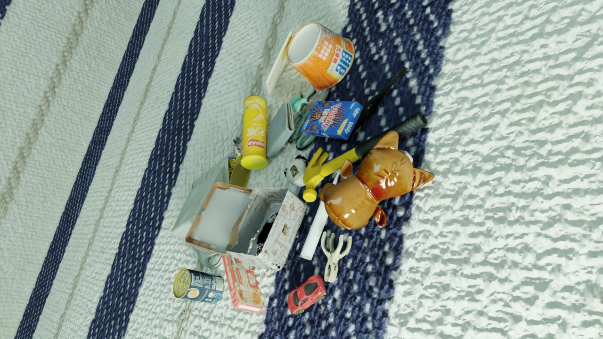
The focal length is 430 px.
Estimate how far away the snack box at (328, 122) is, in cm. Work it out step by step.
Opposite edges: (301, 131), (362, 106)
Actual size across the line of sight ≈ 15.1 cm
Size in pixels = √((362 − 301)² + (131 − 106)²) = 66 px
Depth = focal length × actual size ÷ size in pixels = 430 × 15.1 ÷ 66 = 98.4 cm
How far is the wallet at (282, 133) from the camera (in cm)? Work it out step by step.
Opposite edges: (289, 101), (268, 158)
Actual size across the line of sight ≈ 15.8 cm
Size in pixels = √((289 − 268)² + (158 − 101)²) = 61 px
Depth = focal length × actual size ÷ size in pixels = 430 × 15.8 ÷ 61 = 111.4 cm
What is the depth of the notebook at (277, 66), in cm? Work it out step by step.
Opposite edges: (292, 33), (266, 88)
Actual size across the line of sight ≈ 16.6 cm
Size in pixels = √((292 − 266)² + (88 − 33)²) = 61 px
Depth = focal length × actual size ÷ size in pixels = 430 × 16.6 ÷ 61 = 117.0 cm
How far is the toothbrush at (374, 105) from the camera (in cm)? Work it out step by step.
Opposite edges: (406, 67), (349, 136)
Actual size across the line of sight ≈ 19.6 cm
Size in pixels = √((406 − 349)² + (136 − 67)²) = 89 px
Depth = focal length × actual size ÷ size in pixels = 430 × 19.6 ÷ 89 = 94.7 cm
